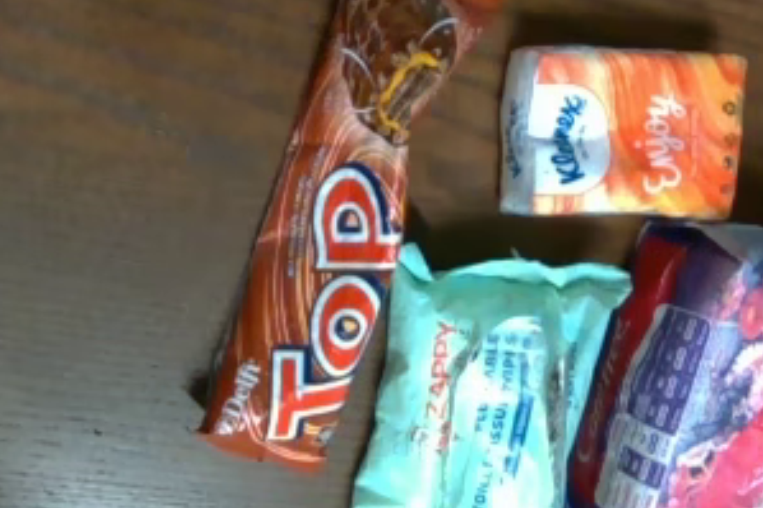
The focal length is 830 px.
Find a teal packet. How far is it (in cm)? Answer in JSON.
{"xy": [498, 322], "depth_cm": 25.8}
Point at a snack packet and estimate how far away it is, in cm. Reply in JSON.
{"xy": [419, 3], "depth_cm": 23.9}
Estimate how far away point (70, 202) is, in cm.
25.5
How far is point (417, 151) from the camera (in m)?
0.273
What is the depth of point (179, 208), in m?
0.262
